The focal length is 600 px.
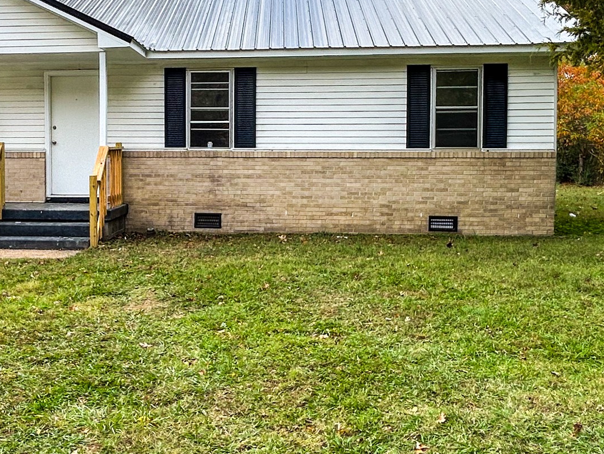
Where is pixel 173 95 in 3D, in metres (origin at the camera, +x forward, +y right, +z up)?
(9.89, -2.21, 2.25)

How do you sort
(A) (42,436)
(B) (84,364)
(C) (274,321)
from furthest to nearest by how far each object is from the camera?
(C) (274,321), (B) (84,364), (A) (42,436)

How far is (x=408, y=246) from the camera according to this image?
9.14m

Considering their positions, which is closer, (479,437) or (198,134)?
(479,437)

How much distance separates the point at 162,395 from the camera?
375 cm

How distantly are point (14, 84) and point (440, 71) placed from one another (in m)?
7.41

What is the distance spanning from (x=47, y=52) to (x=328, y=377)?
277 inches

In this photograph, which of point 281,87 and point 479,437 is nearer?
point 479,437

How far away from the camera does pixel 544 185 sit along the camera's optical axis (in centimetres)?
1046

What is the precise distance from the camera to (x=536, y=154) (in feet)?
34.1

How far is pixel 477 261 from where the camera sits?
8.17 m

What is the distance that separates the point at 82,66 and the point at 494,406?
8755mm

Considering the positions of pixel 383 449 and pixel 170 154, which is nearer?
pixel 383 449

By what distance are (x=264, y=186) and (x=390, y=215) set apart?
2.15 meters

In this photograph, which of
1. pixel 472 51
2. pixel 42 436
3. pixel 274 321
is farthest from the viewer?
pixel 472 51

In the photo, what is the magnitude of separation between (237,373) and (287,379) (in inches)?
13.4

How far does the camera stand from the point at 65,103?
33.0 feet

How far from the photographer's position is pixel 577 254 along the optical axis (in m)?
8.79

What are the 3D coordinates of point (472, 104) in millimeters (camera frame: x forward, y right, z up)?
(10347, 2761, 2057)

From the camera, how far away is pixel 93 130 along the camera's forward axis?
400 inches

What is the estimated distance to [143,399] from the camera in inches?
145

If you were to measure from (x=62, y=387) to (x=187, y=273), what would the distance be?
3213mm

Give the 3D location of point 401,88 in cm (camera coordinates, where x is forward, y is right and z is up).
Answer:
(1024, 161, 233)
